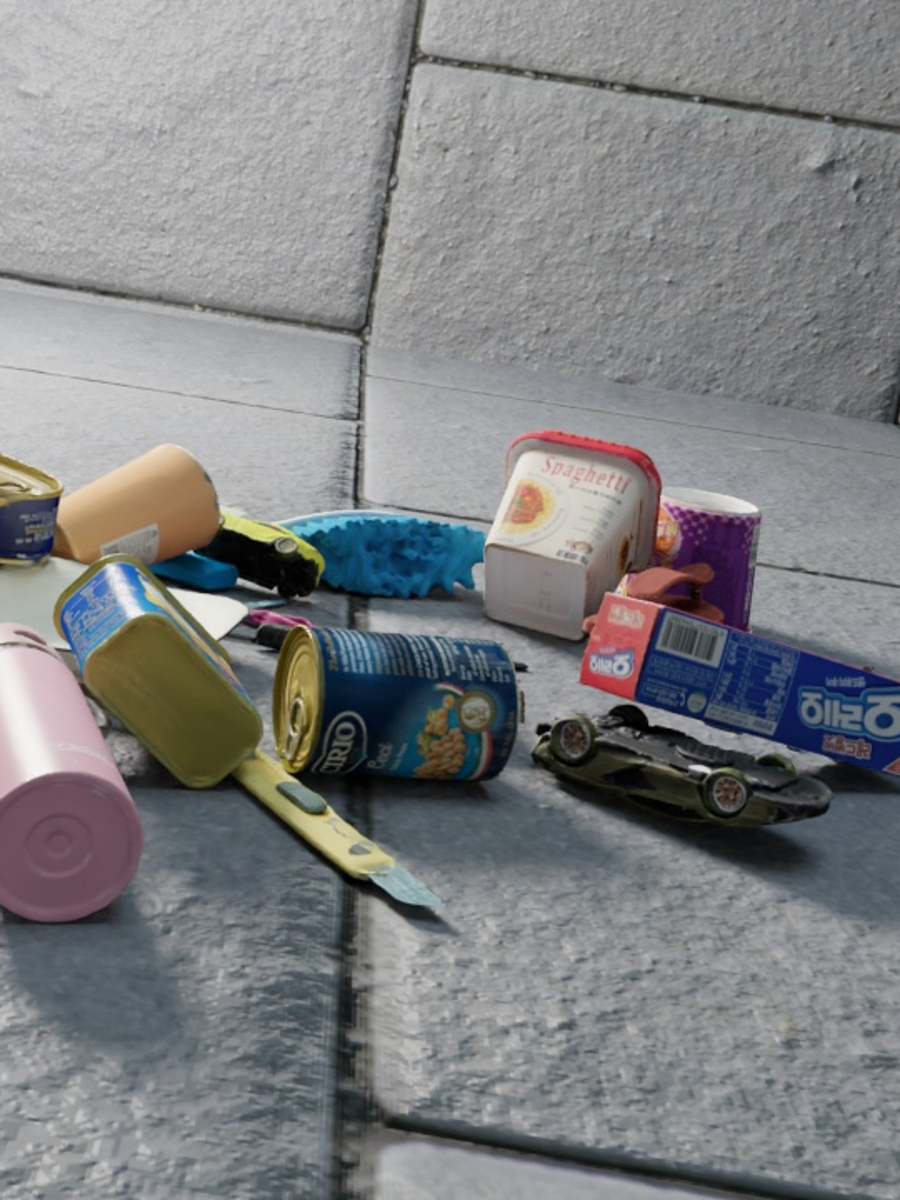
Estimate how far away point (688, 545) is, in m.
1.131
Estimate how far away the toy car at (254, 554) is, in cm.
109.4
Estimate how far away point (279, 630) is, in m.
0.980
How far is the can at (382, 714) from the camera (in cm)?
78.6
